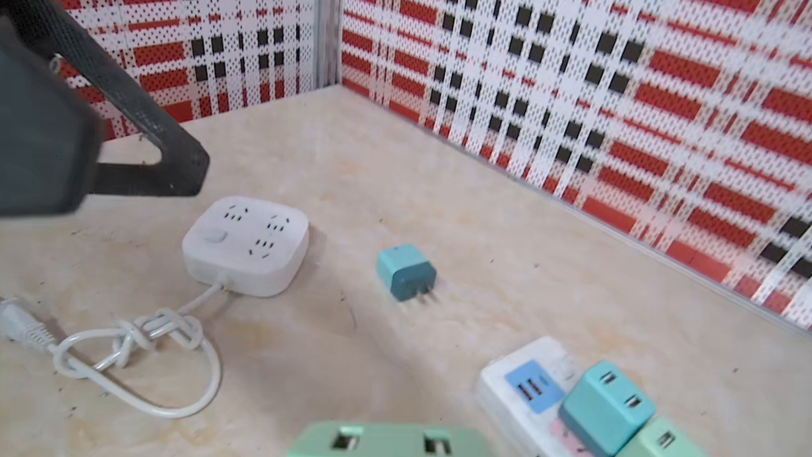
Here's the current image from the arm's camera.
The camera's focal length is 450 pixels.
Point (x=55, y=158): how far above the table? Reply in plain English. Its height is 0.250m.
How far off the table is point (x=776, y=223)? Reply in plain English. It's 0.061m up.
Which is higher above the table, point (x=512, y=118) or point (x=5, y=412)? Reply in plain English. It's point (x=512, y=118).
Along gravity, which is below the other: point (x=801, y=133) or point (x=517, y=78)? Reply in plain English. It's point (x=517, y=78).
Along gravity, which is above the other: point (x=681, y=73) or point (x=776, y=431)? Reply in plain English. It's point (x=681, y=73).
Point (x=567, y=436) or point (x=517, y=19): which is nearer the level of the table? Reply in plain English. Point (x=567, y=436) is lower.
